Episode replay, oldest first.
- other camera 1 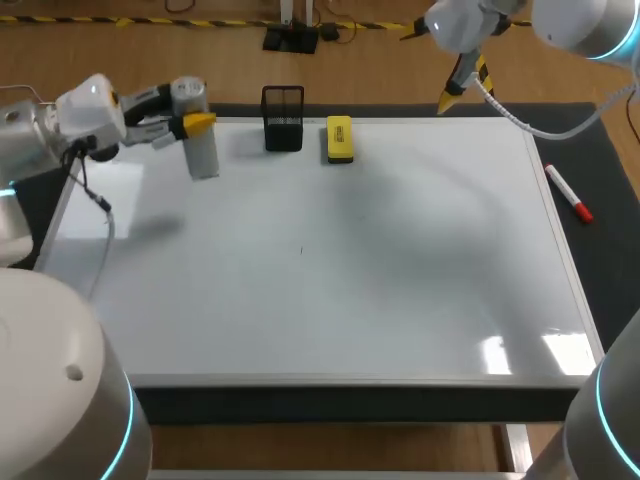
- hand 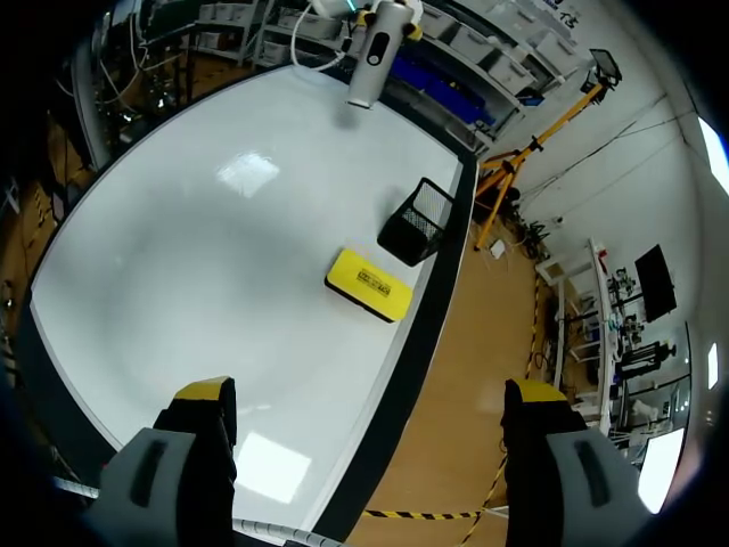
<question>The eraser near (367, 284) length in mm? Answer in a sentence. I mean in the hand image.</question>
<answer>The estimate for the length of the eraser near (367, 284) is 111mm.</answer>
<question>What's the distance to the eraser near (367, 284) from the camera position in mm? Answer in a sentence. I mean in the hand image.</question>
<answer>The distance between the camera and the eraser near (367, 284) comes out to 295mm.</answer>
